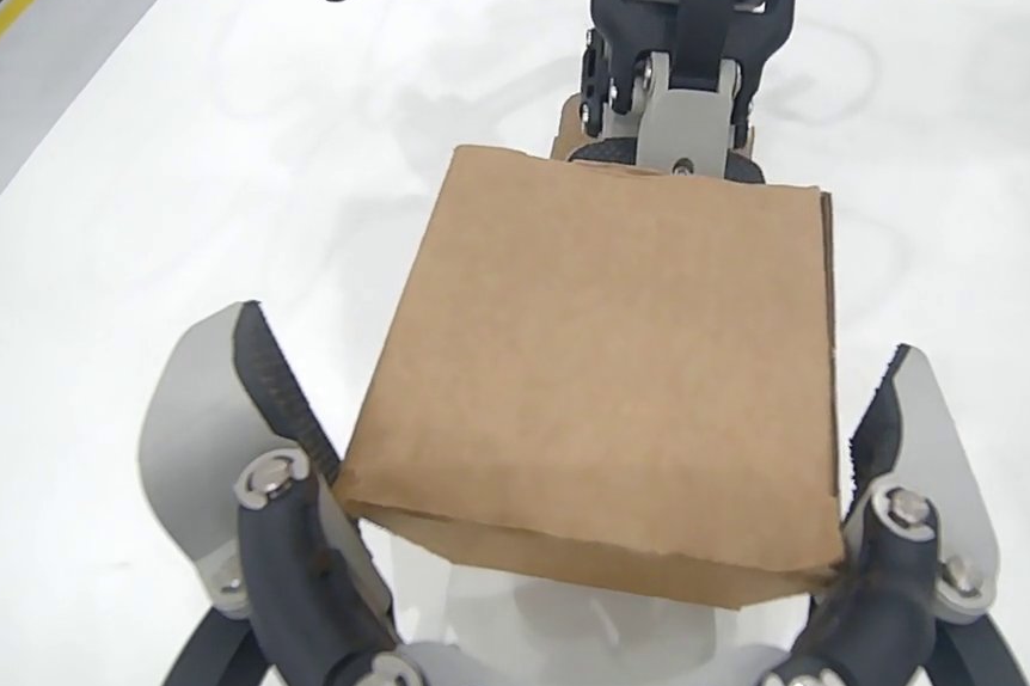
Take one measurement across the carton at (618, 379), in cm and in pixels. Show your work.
Actual span ~ 8.0 cm
Edge pixels: (382, 349), (834, 407)
Span in the image = sqrt((834 - 382)**2 + (407 - 349)**2) = 456 px
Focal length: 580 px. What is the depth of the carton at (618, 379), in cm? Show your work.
Distance = focal length * actual span / span in the image = 580 * 8.0 / 456 = 10.2 cm
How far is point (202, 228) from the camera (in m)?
0.219
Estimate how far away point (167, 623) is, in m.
0.151
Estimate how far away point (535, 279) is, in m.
0.109
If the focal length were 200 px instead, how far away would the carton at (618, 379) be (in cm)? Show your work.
Distance = focal length * actual span / span in the image = 200 * 8.0 / 456 = 3.5 cm
